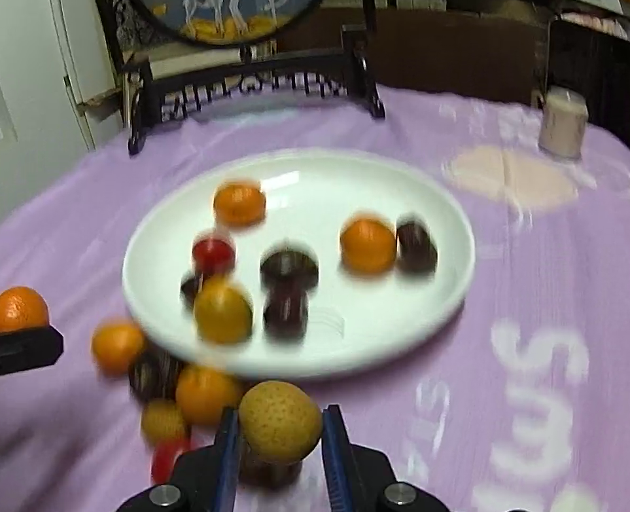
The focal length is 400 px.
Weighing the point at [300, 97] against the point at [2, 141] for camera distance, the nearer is the point at [300, 97].
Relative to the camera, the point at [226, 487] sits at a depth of 7.8 cm.
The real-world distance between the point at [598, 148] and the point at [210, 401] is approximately 63.9 cm.
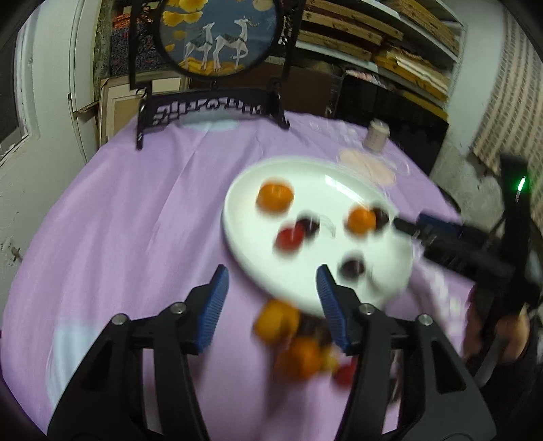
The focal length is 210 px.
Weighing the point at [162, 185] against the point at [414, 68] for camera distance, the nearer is the point at [162, 185].
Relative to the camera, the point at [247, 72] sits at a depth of 42.9 cm.
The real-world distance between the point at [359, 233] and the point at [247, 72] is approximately 45.2 cm.
